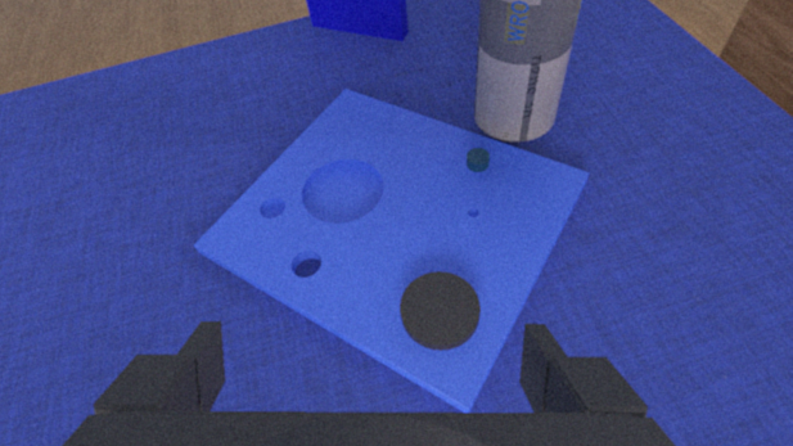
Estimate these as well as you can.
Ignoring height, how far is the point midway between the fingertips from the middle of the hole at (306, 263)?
8.9 cm

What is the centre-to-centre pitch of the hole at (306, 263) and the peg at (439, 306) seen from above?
7.8 cm

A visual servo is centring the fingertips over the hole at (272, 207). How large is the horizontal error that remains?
13.7 cm

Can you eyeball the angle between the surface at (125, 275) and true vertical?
90 deg

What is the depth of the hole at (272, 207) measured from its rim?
0.5 cm

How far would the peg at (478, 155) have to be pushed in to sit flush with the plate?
0.7 cm

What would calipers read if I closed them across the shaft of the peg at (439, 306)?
3.9 cm

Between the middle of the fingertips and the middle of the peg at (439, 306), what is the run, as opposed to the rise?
5.0 cm

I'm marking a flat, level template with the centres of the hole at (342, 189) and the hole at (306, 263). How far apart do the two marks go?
5.4 cm

